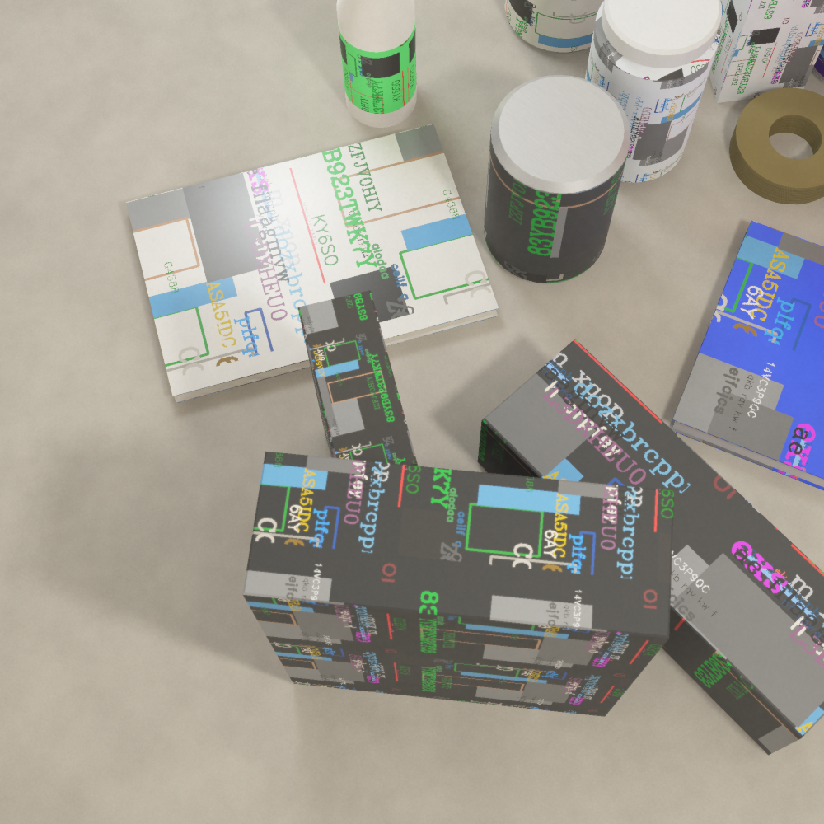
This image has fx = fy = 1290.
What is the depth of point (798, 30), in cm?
75.8
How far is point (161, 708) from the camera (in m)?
0.68
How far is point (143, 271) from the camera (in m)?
0.77
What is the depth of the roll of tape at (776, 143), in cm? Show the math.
True size: about 7.2 cm
Opposite edges: (776, 89), (776, 202)
Size in pixels = 202 - 89 = 113 px
Depth = focal length * true size / size in pixels = 1290 * 7.2 / 113 = 82.2 cm
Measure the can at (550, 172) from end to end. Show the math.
True size: about 12.4 cm
Opposite edges: (524, 280), (575, 77)
Size in pixels = sqrt((575 - 524)^2 + (280 - 77)^2) = 209 px
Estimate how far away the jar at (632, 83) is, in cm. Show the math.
True size: about 6.5 cm
Opposite edges: (586, 75), (700, 96)
Size in pixels = sqrt((700 - 586)^2 + (96 - 75)^2) = 116 px
Depth = focal length * true size / size in pixels = 1290 * 6.5 / 116 = 72.3 cm
